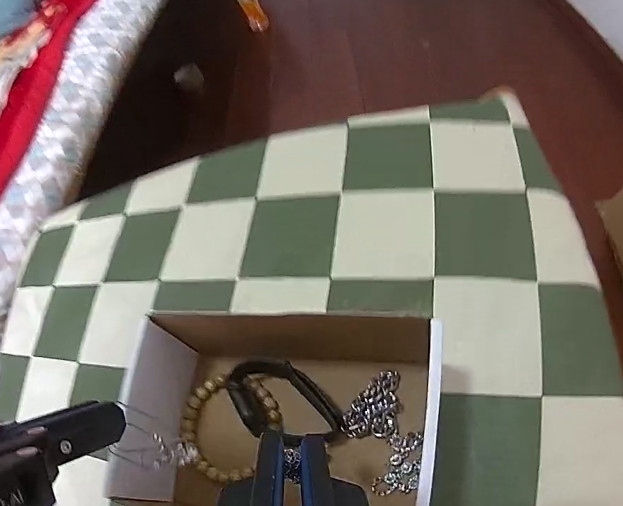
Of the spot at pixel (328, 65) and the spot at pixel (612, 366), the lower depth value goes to the spot at pixel (612, 366).
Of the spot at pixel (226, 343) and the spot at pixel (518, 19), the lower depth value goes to the spot at pixel (226, 343).
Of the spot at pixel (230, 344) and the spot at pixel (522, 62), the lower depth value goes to the spot at pixel (230, 344).
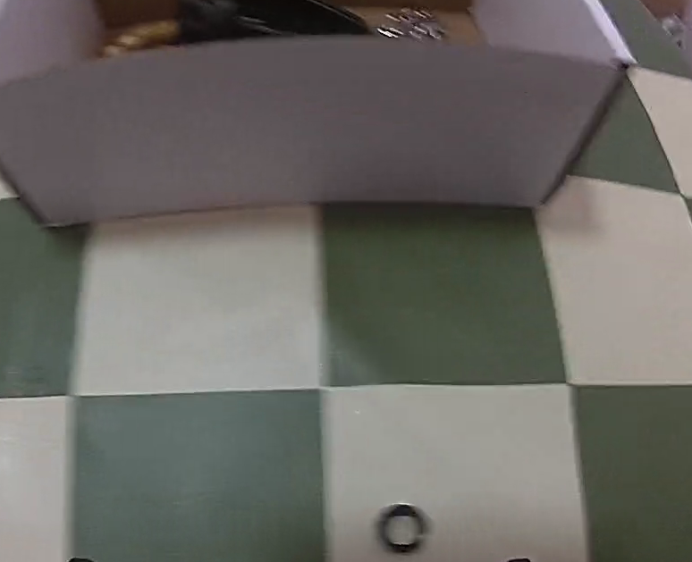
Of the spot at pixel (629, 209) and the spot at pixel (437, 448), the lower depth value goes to the spot at pixel (437, 448).
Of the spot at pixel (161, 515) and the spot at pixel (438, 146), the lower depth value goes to the spot at pixel (161, 515).
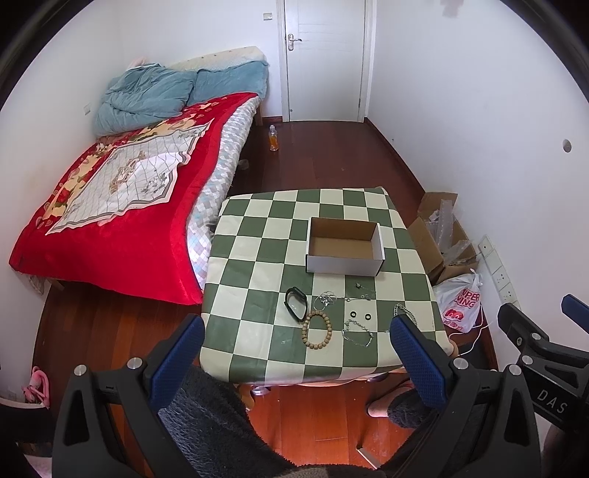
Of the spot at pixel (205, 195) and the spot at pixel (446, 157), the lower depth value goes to the spot at pixel (205, 195).
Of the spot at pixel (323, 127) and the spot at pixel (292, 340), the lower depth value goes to the spot at pixel (292, 340).
